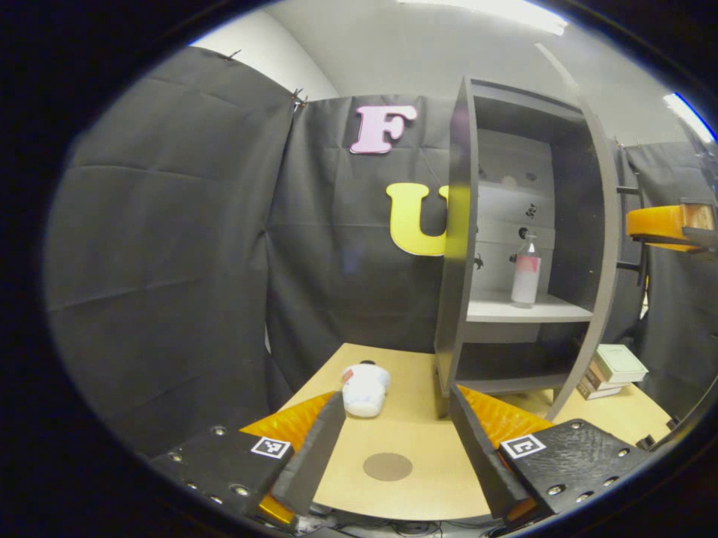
Looking at this photo, what's the depth of pixel column 412, row 403, in cm? Answer: approx. 58.1 cm
Distance between pixel column 412, row 403 and pixel column 487, row 444 please
Measure in cm. Answer: approx. 63.4 cm
From the camera, how far is pixel column 236, row 273, in cm? Answer: approx. 85.2 cm
Given 20 cm, is pixel column 487, row 444 nearer the camera than that? Return a boolean. Answer: true
